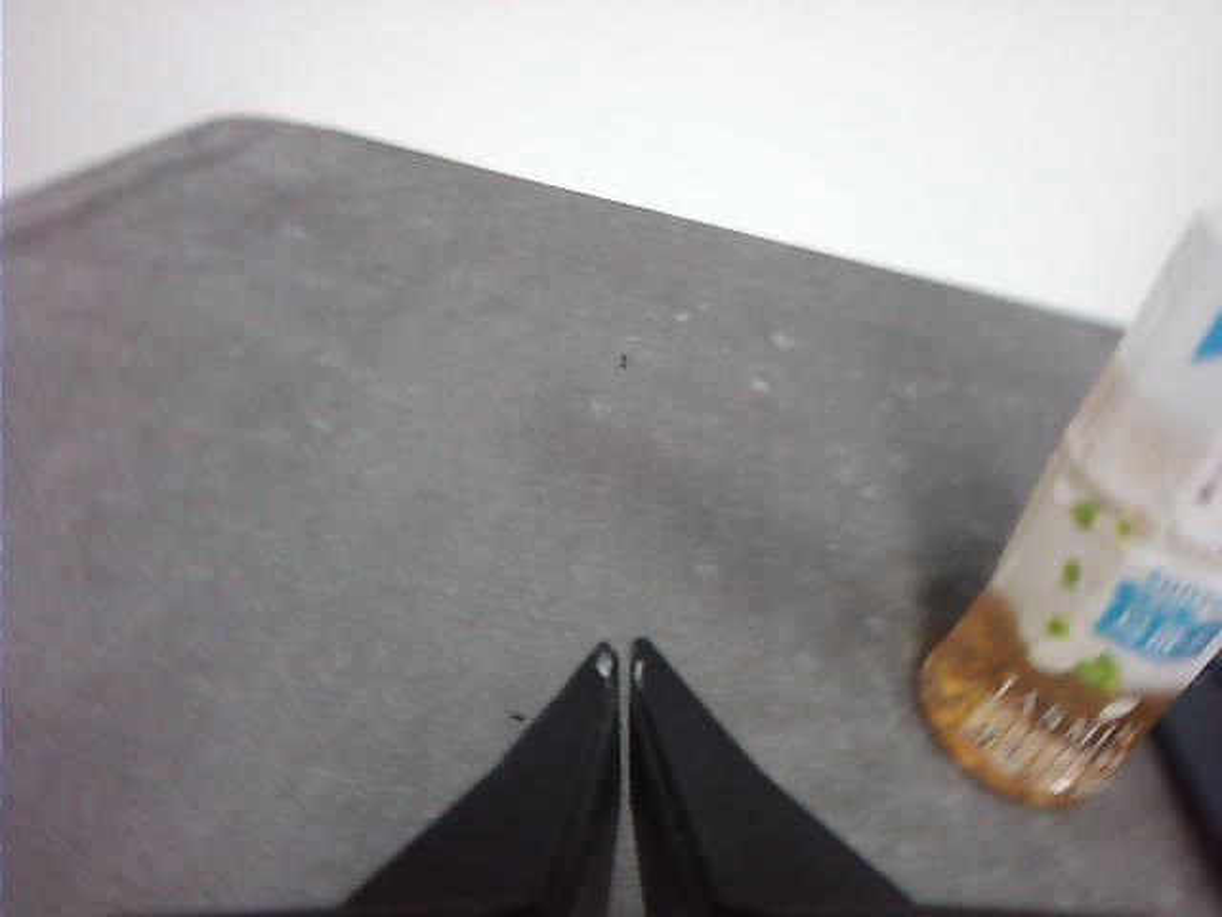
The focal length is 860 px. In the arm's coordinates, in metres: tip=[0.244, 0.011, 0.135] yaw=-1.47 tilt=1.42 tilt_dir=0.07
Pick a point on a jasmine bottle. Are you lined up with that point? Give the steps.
Jasmine bottle: at (1098, 595)
Going straight down, the gripper lands: below the image
Gap right in the image: about 0.138 m
Gap up in the image: about 0.096 m
Image right, in the arm's axes = (cos(yaw), sin(yaw)) = (cos(-1.47), sin(-1.47)) = (0.101, -0.995)
Image up, in the arm's axes = (-sin(yaw), cos(yaw)) = (0.995, 0.101)
Move = gap right * image right + gap up * image up = 0.138 * (0.101, -0.995) + 0.096 * (0.995, 0.101) = (0.109, -0.128) m
New position = tip + move = (0.244, 0.011) + (0.109, -0.128) = (0.353, -0.117) m
Length of the move = sqrt(0.109^2 + (-0.128)^2) = 0.168 m
Lined up (within 0.02 m)? 0.168 >= 0.02, so no
